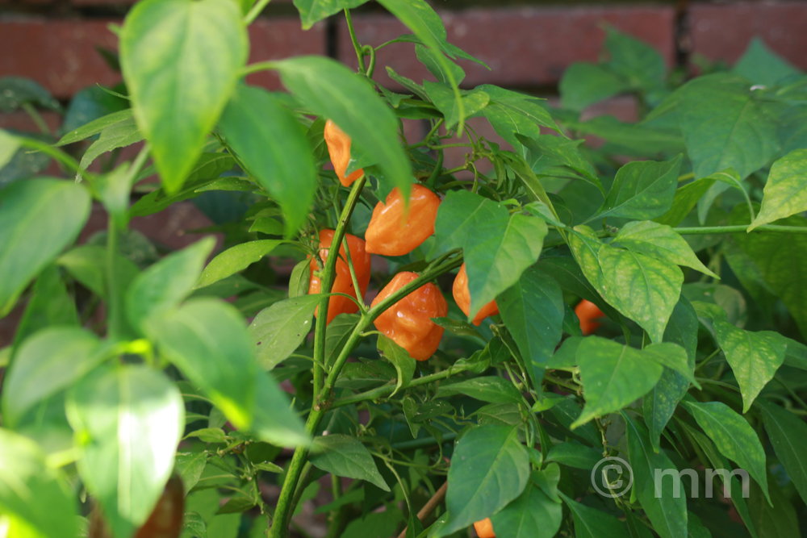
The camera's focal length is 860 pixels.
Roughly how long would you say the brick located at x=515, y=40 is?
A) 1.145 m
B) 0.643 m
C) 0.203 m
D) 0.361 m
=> C) 0.203 m
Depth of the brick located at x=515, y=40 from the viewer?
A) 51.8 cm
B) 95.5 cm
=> A) 51.8 cm
